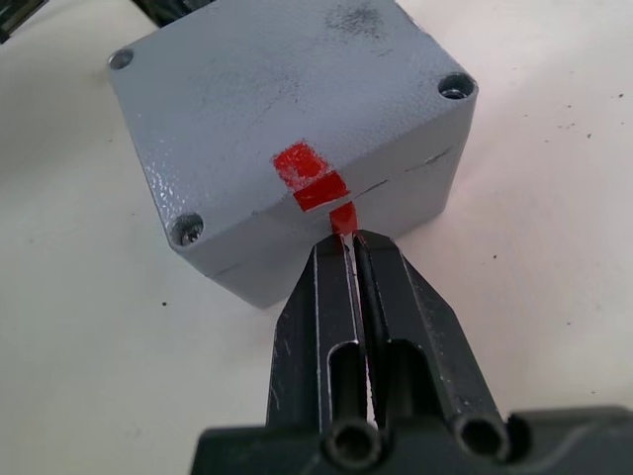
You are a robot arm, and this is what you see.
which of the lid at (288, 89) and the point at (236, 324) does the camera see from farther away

The point at (236, 324) is further.

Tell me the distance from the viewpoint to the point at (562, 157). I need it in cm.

Looks like 12.3 cm.

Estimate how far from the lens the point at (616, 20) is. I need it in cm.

Approximately 14.0 cm.

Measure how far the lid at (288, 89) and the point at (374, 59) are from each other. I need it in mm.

The distance is about 21 mm.

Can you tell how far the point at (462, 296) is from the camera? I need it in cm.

It's roughly 11.2 cm from the lens.

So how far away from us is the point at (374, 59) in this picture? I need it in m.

The camera is 0.087 m from the point at (374, 59).

